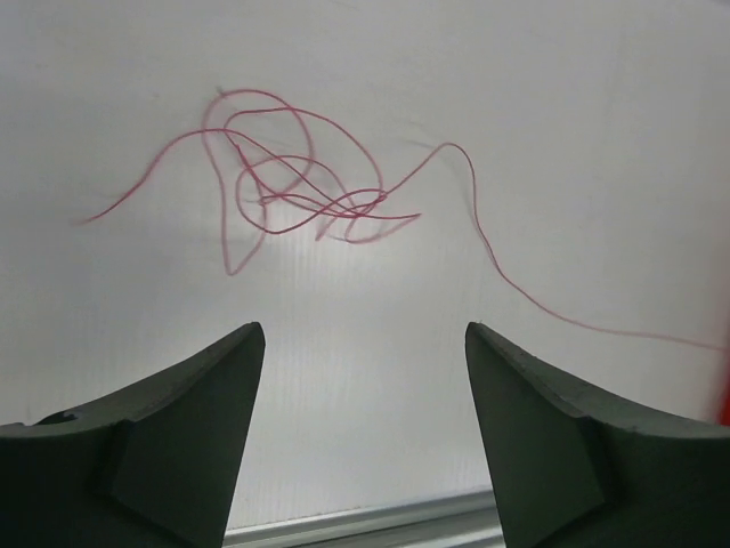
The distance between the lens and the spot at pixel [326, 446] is 30.9cm.
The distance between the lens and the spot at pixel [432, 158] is 30.1cm.
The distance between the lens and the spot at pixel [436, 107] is 29.5cm.
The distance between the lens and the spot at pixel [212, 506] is 10.3cm.
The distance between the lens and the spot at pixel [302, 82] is 26.0cm.
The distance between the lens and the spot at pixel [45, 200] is 22.3cm.
